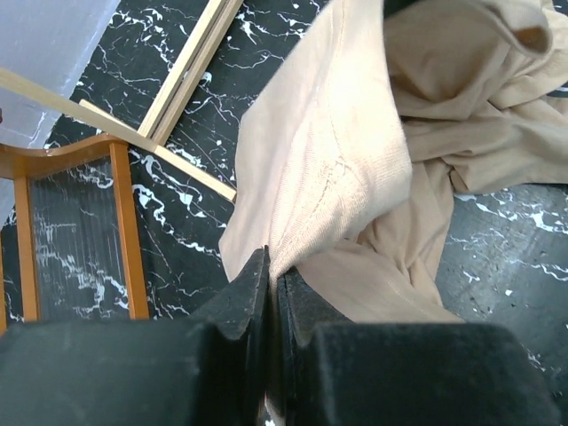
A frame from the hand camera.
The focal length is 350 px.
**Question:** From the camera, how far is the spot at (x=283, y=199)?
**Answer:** Approx. 0.136 m

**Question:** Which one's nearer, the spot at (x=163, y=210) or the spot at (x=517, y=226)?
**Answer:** The spot at (x=517, y=226)

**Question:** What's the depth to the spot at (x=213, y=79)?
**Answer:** Approx. 0.440 m

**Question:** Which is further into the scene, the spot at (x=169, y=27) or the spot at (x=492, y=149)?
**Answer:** The spot at (x=169, y=27)

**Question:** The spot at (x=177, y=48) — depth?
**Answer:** Approx. 0.461 m

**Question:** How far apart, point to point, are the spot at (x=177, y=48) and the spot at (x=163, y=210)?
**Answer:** Approx. 0.218 m

